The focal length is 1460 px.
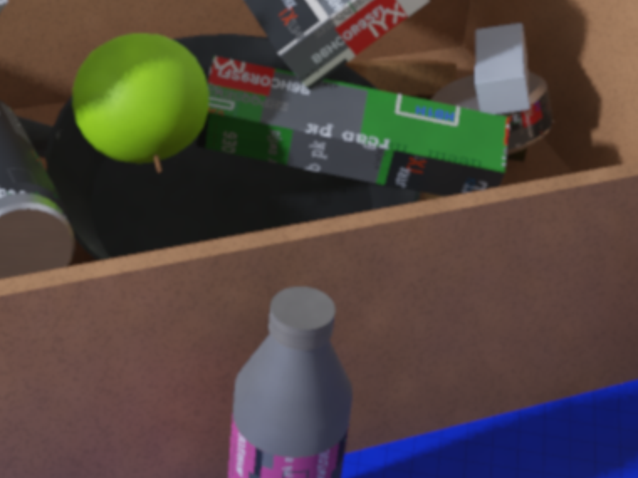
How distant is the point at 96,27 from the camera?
3.490 ft

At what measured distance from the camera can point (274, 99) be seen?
915 millimetres

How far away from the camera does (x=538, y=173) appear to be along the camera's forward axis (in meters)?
1.076

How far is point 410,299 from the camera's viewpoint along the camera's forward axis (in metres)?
0.782

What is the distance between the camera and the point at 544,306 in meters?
0.831

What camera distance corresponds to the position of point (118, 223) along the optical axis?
949 millimetres

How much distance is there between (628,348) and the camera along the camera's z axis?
2.916 ft

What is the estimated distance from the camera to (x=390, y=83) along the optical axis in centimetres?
108.3

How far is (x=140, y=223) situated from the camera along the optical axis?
3.118ft

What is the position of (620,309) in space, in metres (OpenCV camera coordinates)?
(0.180, 0.042, 0.861)
